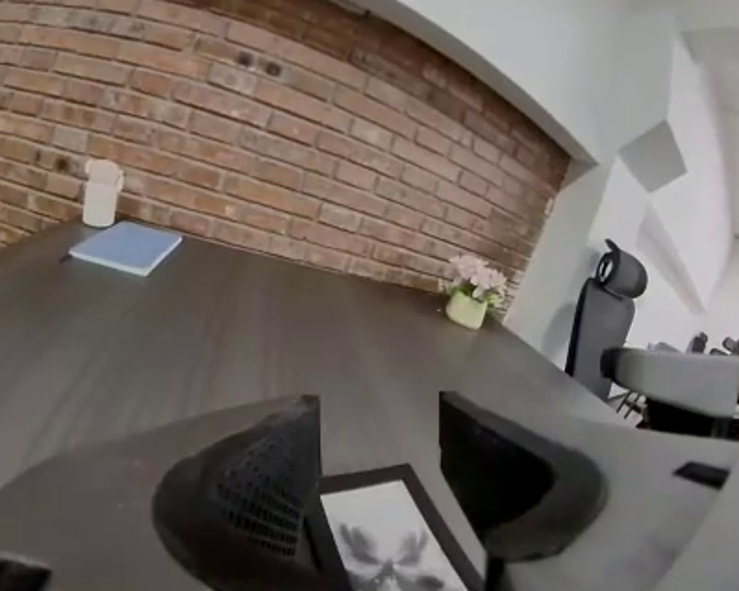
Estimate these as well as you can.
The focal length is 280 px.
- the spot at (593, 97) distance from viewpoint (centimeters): 64.9
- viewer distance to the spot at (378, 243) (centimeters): 78.7
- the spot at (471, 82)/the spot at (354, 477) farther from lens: spot at (471, 82)
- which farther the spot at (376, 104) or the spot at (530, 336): spot at (530, 336)
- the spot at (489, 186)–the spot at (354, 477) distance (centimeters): 88.1
